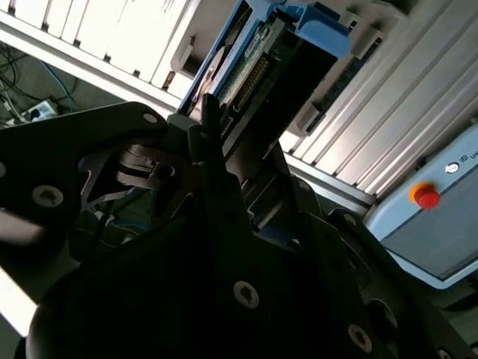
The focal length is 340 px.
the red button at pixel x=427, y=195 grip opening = 3.5 centimetres
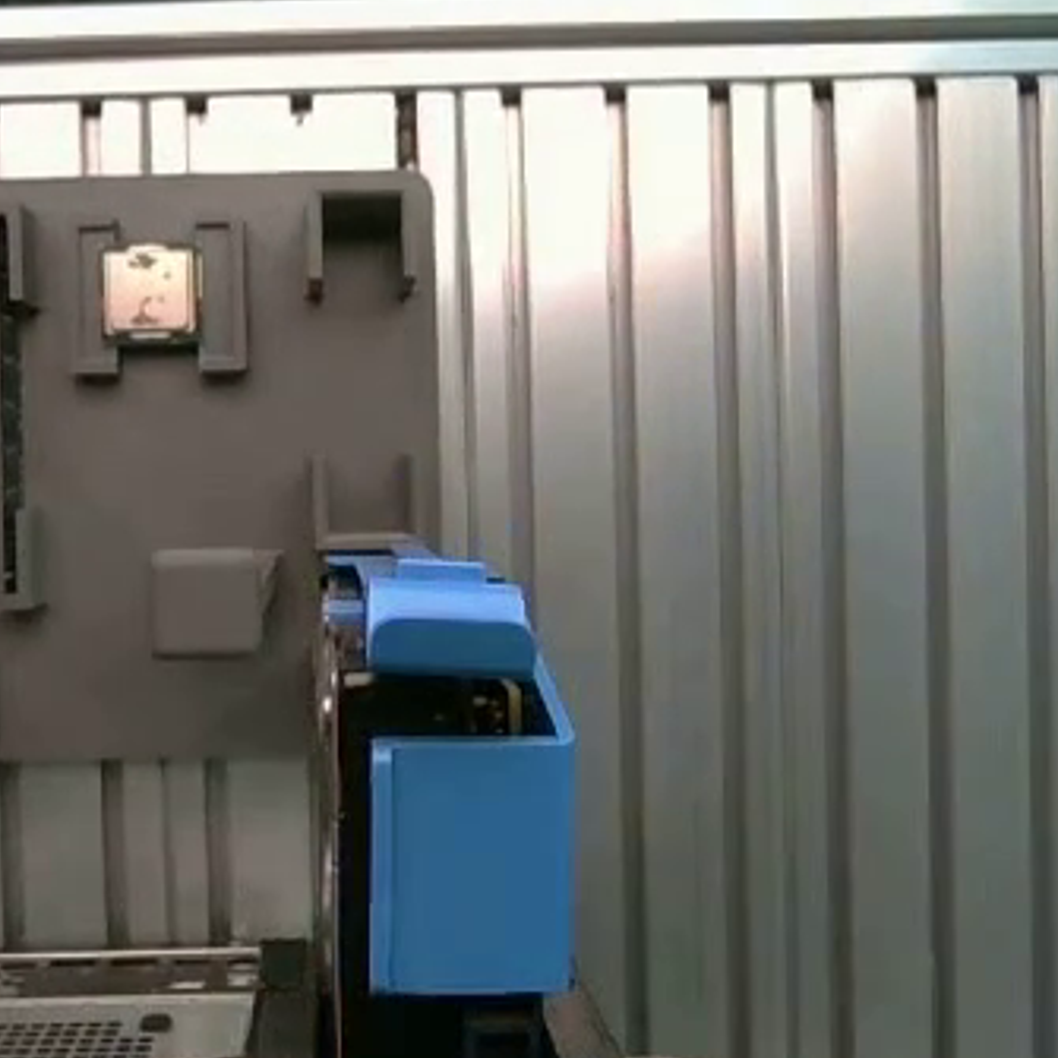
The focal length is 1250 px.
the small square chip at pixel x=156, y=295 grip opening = 3.5 centimetres
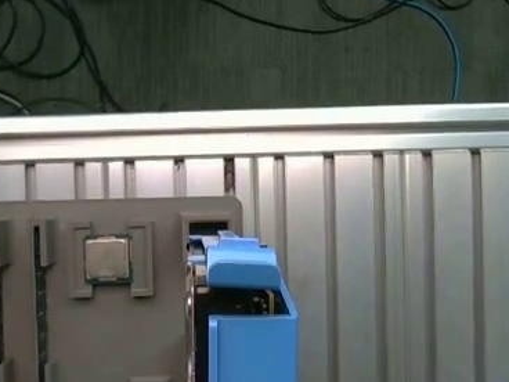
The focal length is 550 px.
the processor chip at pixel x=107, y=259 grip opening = 3.4 centimetres
